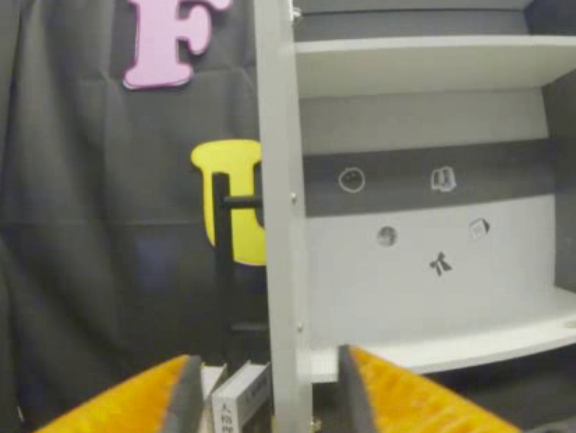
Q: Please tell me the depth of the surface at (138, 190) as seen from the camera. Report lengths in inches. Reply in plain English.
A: From the lens, the surface at (138, 190) is about 7.0 inches away.
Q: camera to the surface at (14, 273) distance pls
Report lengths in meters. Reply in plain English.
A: From the viewpoint of this photo, the surface at (14, 273) is 0.176 meters away.
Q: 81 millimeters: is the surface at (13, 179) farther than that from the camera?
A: Yes
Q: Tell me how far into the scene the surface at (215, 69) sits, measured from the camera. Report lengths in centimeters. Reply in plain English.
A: The distance from the camera to the surface at (215, 69) is 17.5 centimeters.
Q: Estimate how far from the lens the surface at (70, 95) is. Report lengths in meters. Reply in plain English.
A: The surface at (70, 95) appears at a camera distance of 0.169 meters.
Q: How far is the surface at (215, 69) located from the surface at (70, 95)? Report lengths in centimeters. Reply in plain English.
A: The distance from the surface at (215, 69) to the surface at (70, 95) is 6.5 centimeters.
